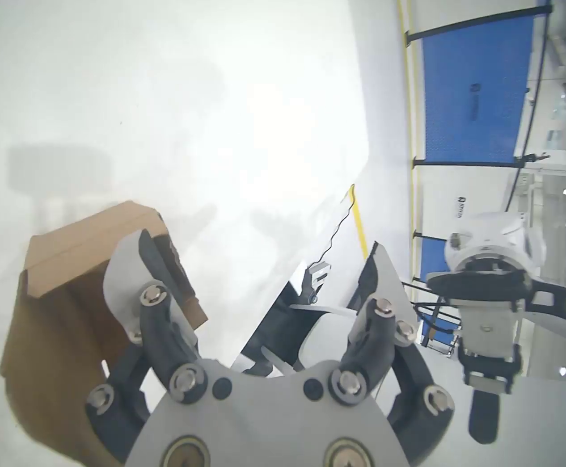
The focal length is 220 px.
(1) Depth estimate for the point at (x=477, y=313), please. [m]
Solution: 0.182 m.
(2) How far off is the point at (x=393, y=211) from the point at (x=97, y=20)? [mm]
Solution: 3041 mm.
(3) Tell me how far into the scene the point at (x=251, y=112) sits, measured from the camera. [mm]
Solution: 282 mm.
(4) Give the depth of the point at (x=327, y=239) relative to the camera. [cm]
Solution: 173.2 cm.
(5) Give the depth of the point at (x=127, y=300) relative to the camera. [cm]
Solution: 7.8 cm.
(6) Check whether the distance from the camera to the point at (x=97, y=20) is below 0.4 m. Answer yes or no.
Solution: Yes.
